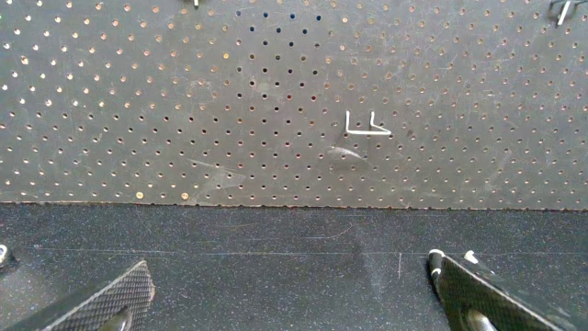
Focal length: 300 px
What is the true 3D distance from the point at 95,49 to the point at 432,78? Give it in centimeters.
~34.2cm
Looking at this photo, what's the depth of the point at 104,219? Give it in centimeters.
~32.4cm
What's the distance to the point at 179,69 from the camera position? Give it in centimeters.
~29.7cm
Find the distance between the point at 148,148 and the camera. Give it in centimeters.
~32.4cm
quick q: the point at 95,49 under 14cm from the cam? Yes or no?
no
distance from camera to the point at 432,78? Give it in centimeters.
~31.4cm
What distance is the point at 410,233 from the camera at? Give it in centimeters.
~33.3cm
how far away is the point at 104,219 from the point at 326,86
Give it in centimeters.
~28.1cm
